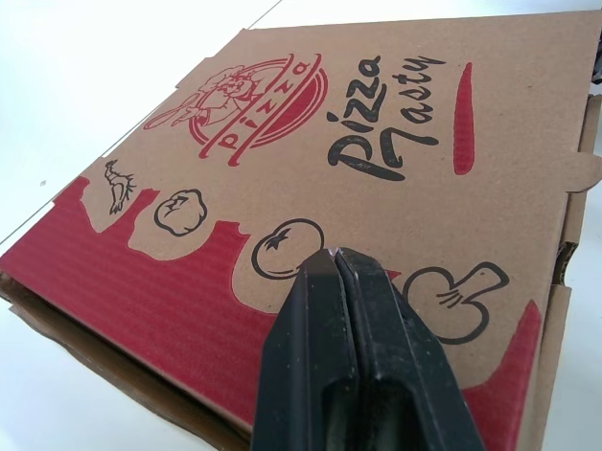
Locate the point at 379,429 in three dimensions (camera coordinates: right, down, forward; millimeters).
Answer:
(13, 33, 60)

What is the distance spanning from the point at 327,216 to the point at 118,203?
89mm

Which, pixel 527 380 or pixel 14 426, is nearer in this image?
pixel 527 380

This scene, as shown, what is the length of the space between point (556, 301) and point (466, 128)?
0.06 meters

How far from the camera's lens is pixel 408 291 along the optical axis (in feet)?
0.31

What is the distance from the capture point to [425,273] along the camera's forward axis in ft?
0.32

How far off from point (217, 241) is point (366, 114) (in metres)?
0.07

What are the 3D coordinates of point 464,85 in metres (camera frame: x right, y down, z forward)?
(0.060, -0.052, 0.139)

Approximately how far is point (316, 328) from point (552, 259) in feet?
0.21

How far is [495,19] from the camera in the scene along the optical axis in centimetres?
15.9

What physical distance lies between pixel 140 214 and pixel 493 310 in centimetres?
12.3

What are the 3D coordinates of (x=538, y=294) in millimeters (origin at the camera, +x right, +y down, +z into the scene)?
(53, 16, 84)

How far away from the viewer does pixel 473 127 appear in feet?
0.41

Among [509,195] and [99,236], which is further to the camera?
[99,236]

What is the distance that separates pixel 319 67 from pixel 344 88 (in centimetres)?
2.5

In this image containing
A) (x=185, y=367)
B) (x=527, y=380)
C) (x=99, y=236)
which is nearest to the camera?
(x=527, y=380)

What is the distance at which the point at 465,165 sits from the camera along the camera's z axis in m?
0.12

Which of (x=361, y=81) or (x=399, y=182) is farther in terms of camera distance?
(x=361, y=81)

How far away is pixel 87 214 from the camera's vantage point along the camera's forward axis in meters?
0.15

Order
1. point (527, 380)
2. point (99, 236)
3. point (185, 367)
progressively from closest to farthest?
1. point (527, 380)
2. point (185, 367)
3. point (99, 236)

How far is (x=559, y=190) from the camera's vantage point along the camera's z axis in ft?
0.33

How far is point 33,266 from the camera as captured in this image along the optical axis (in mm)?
139

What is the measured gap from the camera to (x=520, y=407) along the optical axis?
2.87 inches
